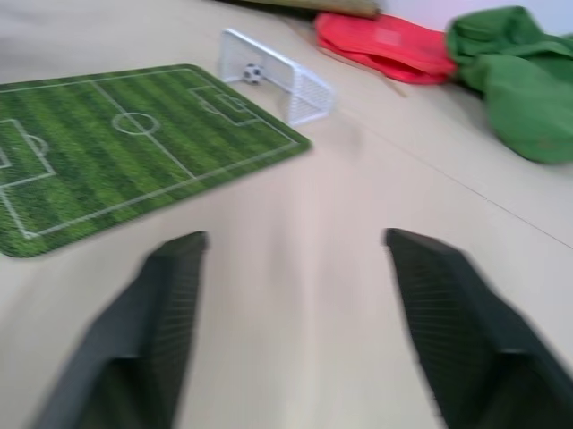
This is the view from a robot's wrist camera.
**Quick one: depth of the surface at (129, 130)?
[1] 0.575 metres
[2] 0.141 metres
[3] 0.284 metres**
3

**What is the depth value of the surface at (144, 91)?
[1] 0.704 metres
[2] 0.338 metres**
2

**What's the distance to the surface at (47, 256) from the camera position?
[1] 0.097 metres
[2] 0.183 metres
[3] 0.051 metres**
2

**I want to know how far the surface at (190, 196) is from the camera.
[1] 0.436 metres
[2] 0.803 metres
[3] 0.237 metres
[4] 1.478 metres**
3

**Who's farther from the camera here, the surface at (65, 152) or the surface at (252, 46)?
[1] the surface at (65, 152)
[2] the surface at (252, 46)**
2

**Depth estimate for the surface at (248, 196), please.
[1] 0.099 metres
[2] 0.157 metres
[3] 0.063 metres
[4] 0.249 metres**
4

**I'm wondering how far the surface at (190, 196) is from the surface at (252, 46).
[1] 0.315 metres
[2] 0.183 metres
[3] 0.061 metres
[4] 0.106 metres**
2

